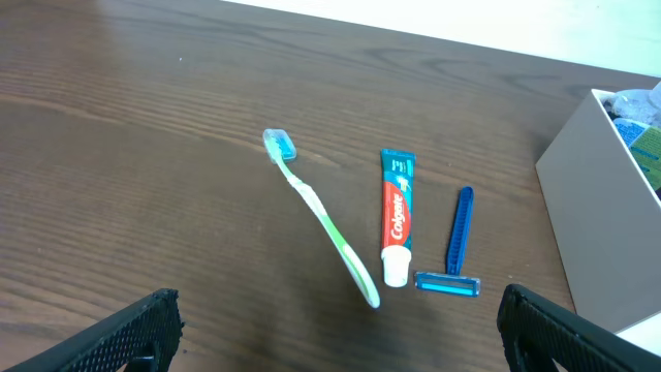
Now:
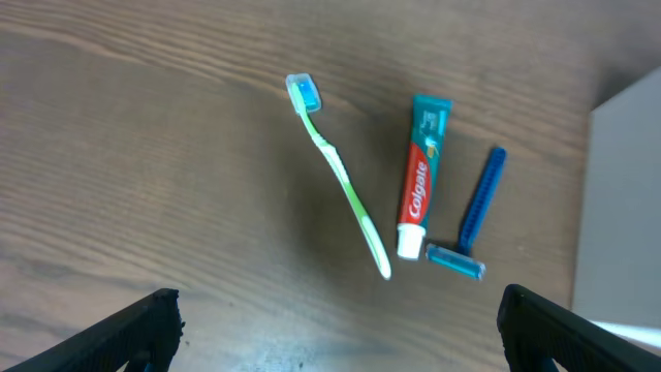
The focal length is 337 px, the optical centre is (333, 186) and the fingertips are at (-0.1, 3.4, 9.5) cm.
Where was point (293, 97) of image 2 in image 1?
[270, 147]
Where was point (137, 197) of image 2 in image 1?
[88, 235]
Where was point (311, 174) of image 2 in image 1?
[286, 212]
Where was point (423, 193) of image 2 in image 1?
[403, 219]
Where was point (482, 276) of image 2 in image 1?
[480, 292]
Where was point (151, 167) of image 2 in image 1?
[112, 207]
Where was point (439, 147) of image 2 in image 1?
[411, 184]
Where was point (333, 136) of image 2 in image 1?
[308, 179]
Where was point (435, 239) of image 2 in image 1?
[421, 270]
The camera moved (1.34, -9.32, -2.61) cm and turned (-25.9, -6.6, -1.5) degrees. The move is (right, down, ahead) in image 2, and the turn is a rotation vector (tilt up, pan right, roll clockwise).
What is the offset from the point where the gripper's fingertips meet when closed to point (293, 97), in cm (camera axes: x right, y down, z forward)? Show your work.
In image 1: (270, 147)
Lens distortion: small
Without the rotation = (270, 147) rotated by (25.9, 6.6, 1.5) degrees = (306, -28)
Parallax in y = -28 − 97 = -125 px
Pixels from centre = -28 − 186 = -214 px
Depth = (focal length × move down − pixels from centre × move ahead) / parallax = (337 × (-9.32) − (-214) × (-2.61)) / (-125) = (-3140.84 − 558.54) / (-125) = -3699.38 / (-125) = 29.6 cm
Right of the camera = (x − centre x) × depth / focal length = (293 − 333) × 29.6 / 337 = -3.5 cm
Down from the camera = (y − centre y) × depth / focal length = (97 − 186) × 29.6 / 337 = -7.8 cm
From the fingertips = (right, down, depth) − fingertips = (-3.5, -7.8, 29.6) − (-0.1, 3.4, 9.5) = (-3.4, -11.2, 20.1) cm
Between the fingers? no
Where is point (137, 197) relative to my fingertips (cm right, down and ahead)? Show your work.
In image 1: (88, 235)
Lens distortion: small
Without the rotation = (88, 235) rotated by (25.9, 6.6, 1.5) degrees = (136, 75)
Parallax in y = 75 − 197 = -122 px
Pixels from centre = 75 − 186 = -111 px
Depth = (focal length × move down − pixels from centre × move ahead) / parallax = (337 × (-9.32) − (-111) × (-2.61)) / (-122) = (-3140.84 − 289.71) / (-122) = -3430.55 / (-122) = 28.1 cm
Right of the camera ≈ -16.5 cm
Down from the camera ≈ 0.9 cm
From the fingertips = (right, down, depth) − fingertips = (-16.5, 0.9, 28.1) − (-0.1, 3.4, 9.5) = (-16.4, -2.5, 18.6) cm
Between the fingers? no
